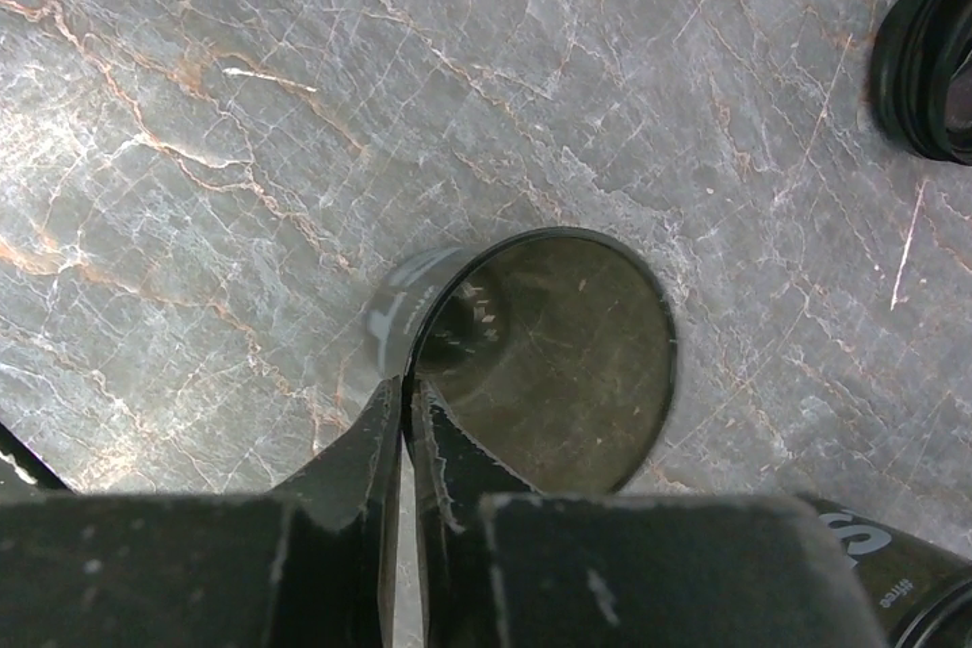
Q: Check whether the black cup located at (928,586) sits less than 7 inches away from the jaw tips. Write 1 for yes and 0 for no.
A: 0
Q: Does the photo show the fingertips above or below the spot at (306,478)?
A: above
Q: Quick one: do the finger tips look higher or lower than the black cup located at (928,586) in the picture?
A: higher
